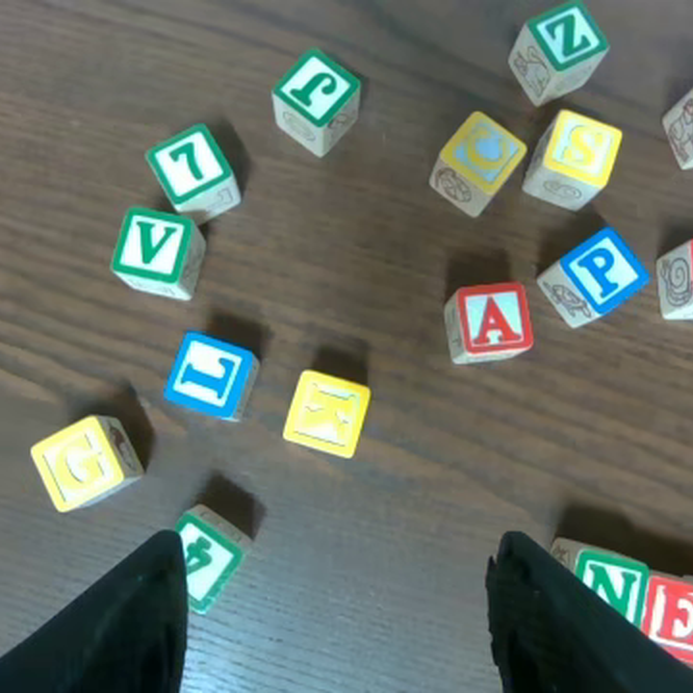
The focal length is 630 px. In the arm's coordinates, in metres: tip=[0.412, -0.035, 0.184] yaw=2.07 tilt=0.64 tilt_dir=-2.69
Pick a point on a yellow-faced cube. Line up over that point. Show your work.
Yellow-faced cube: at (87, 462)
Spot straight below the gripper: (315, 499)
Gap right in the image ≈ -0.093 m
Gap up in the image ≈ 0.015 m
Image right, in the arm's axes = (cos(yaw), sin(yaw)) = (cos(2.07), sin(2.07)) = (-0.479, 0.878)
Image up, in the arm's axes = (-sin(yaw), cos(yaw)) = (-0.878, -0.479)
Move = gap right × image right + gap up × image up = -0.093 × (-0.479, 0.878) + 0.015 × (-0.878, -0.479) = (0.031, -0.089) m
New position = tip + move = (0.412, -0.035) + (0.031, -0.089) = (0.443, -0.124) m
Length of the move = √(0.031² + (-0.089)²) = 0.094 m
Already lined up (within 0.02 m)? 0.094 ≥ 0.02, so no
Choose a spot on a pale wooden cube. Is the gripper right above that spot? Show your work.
Pale wooden cube: at (557, 51)
Spot straight below the gripper: (315, 499)
Gap right in the image ≈ 0.107 m
Gap up in the image ≈ 0.203 m
Image right, in the arm's axes = (cos(yaw), sin(yaw)) = (cos(2.07), sin(2.07)) = (-0.479, 0.878)
Image up, in the arm's axes = (-sin(yaw), cos(yaw)) = (-0.878, -0.479)
Move = gap right × image right + gap up × image up = 0.107 × (-0.479, 0.878) + 0.203 × (-0.878, -0.479) = (-0.229, -0.003) m
New position = tip + move = (0.412, -0.035) + (-0.229, -0.003) = (0.183, -0.038) m
Length of the move = √((-0.229)² + (-0.003)²) = 0.229 m
Lined up (within 0.02 m)? 0.229 ≥ 0.02, so no
